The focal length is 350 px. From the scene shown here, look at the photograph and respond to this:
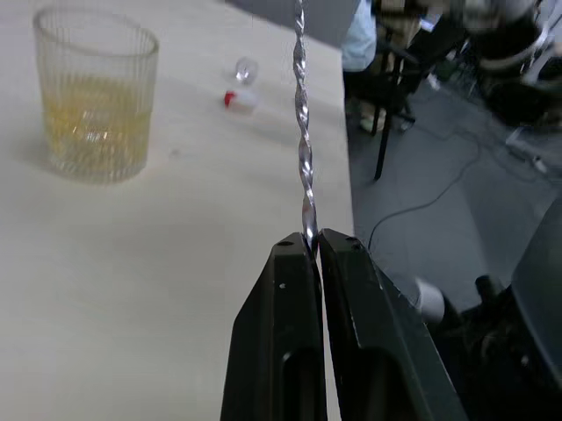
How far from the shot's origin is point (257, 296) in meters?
0.07

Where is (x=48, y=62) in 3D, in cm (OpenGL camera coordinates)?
(-13.5, 8.6, -19.9)

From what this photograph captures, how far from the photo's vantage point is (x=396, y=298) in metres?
0.07

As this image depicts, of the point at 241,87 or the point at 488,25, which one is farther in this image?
the point at 241,87

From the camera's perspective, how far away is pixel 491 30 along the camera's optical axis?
0.31 m

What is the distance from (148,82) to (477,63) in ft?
1.04

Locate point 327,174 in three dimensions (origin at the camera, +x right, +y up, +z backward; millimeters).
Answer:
(46, 38, -357)

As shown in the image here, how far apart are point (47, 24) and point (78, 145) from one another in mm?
73

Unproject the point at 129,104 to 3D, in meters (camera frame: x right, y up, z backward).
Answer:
(-0.098, 0.068, -0.221)

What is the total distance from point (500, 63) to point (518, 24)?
33 millimetres

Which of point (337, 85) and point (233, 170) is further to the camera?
point (337, 85)

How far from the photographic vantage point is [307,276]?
71 millimetres

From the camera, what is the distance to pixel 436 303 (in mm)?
495

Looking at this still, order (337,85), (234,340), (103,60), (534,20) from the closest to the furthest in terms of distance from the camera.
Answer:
(234,340) < (103,60) < (534,20) < (337,85)

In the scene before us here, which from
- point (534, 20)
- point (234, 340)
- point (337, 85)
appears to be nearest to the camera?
point (234, 340)

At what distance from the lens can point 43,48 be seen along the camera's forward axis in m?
0.20

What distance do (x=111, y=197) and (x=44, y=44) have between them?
3.95 inches

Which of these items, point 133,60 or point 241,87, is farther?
point 241,87

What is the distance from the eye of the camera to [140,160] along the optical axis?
26.4 cm

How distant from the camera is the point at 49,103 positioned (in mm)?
216

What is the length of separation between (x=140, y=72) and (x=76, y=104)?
0.04 m

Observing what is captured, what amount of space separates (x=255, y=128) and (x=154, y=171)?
13.6 centimetres

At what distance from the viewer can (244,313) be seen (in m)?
0.07
